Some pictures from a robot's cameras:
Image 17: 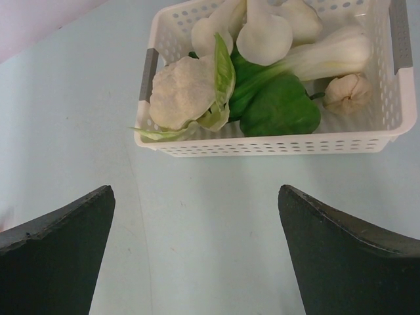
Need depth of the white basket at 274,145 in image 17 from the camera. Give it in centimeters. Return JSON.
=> {"answer_cm": 32.1}
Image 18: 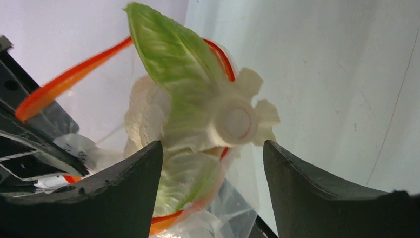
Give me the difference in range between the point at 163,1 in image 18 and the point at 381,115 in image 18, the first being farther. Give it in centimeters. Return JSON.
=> {"answer_cm": 52.9}
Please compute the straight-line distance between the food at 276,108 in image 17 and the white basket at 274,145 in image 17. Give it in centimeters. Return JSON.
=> {"answer_cm": 4.2}
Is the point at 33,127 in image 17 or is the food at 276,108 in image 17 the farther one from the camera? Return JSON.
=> {"answer": "point at 33,127 in image 17"}
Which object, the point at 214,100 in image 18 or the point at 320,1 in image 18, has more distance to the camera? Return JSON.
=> {"answer": "point at 320,1 in image 18"}
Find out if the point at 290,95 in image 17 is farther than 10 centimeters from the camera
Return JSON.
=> {"answer": true}
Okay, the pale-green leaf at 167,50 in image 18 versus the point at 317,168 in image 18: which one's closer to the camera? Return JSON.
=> {"answer": "point at 317,168 in image 18"}
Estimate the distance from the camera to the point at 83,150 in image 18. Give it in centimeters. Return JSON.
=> {"answer_cm": 15.3}
